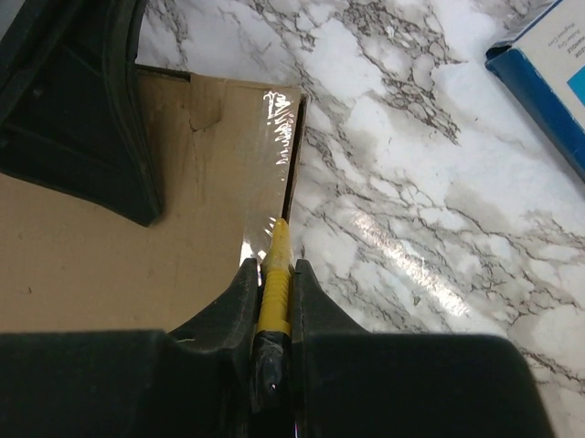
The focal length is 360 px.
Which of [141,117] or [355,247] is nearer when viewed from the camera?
[141,117]

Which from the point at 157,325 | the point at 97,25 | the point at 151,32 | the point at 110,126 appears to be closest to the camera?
the point at 97,25

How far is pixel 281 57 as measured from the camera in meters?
0.253

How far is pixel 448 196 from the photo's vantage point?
0.851 ft

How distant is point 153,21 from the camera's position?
0.251m

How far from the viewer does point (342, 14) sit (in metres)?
0.250

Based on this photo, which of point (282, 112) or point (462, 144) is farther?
point (462, 144)

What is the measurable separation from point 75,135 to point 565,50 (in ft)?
0.928

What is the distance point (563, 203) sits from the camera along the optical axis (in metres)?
0.260

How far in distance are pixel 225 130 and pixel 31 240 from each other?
12.8 cm

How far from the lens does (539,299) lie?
264 mm

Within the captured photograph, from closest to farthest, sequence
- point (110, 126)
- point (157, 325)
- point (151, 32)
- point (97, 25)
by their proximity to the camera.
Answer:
point (97, 25), point (110, 126), point (157, 325), point (151, 32)

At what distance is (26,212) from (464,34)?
1.002 feet

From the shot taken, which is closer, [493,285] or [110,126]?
[110,126]

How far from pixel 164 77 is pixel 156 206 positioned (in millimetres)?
71

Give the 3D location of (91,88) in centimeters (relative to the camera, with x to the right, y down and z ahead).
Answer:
(-8.0, -5.2, 14.0)

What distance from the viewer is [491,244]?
0.262m

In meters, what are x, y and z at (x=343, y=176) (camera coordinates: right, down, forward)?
(0.035, -0.032, 0.258)

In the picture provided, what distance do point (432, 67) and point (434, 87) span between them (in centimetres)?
1.4

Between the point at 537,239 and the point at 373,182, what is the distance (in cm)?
12.9

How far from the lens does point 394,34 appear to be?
0.825 feet

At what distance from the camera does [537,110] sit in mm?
240

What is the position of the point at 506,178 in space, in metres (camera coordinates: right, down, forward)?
(0.154, -0.031, 0.258)
